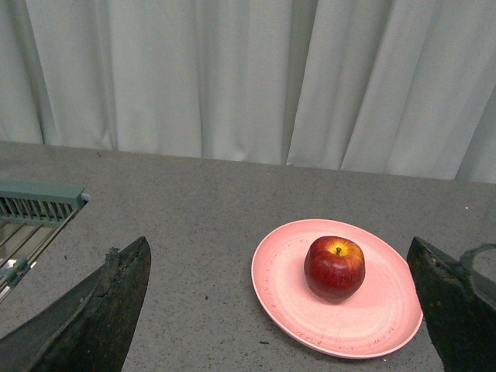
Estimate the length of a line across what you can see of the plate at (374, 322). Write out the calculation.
Physical size: about 22.1 cm
Edge pixels: (257, 248), (417, 329)
Size in the image = sqrt((417 - 257)^2 + (329 - 248)^2) = 179 px
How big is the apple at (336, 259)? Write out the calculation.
Physical size: about 8.2 cm
Edge pixels: (324, 299), (344, 238)
Size in the image = sqrt((344 - 324)^2 + (299 - 238)^2) = 64 px
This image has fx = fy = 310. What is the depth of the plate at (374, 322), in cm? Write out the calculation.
Distance = focal length * physical size / size in the image = 310 * 22.1 / 179 = 38.3 cm
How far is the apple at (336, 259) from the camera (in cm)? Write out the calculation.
Distance = focal length * physical size / size in the image = 310 * 8.2 / 64 = 39.7 cm
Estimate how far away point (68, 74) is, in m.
0.663
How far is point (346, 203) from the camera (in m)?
0.614
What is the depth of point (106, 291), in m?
0.073
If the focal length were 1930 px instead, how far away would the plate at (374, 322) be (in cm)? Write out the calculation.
Distance = focal length * physical size / size in the image = 1930 * 22.1 / 179 = 238.3 cm
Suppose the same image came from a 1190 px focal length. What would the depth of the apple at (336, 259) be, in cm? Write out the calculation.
Distance = focal length * physical size / size in the image = 1190 * 8.2 / 64 = 152.5 cm
